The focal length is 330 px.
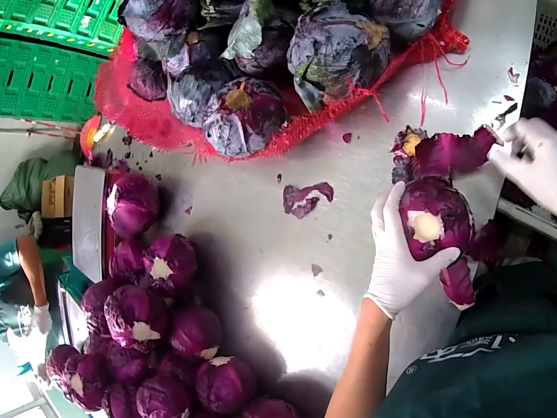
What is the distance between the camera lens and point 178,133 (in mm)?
617

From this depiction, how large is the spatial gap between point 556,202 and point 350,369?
0.29 meters

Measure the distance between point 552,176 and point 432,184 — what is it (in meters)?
0.14

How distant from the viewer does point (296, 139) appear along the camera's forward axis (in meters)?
0.48

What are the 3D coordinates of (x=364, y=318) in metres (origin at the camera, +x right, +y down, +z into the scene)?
(0.092, 0.119, 0.331)

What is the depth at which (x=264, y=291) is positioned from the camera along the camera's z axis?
564 millimetres

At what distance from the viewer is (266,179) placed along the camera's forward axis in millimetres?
565

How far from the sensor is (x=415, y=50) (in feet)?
1.29

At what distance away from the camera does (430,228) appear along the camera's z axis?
13.07 inches

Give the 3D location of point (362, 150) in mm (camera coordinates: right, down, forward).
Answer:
(124, -91, 477)

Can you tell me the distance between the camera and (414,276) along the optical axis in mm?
314

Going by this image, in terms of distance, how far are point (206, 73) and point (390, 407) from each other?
1.751ft

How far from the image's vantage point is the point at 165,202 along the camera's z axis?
2.304ft

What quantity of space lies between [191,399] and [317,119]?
0.51 metres

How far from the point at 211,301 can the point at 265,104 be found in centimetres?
39.5

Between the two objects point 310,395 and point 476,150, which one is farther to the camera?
point 310,395

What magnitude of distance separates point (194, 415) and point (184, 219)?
38.2 cm

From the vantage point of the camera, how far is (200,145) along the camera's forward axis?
0.59 meters

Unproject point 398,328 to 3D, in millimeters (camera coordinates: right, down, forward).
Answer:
(176, 181, 442)
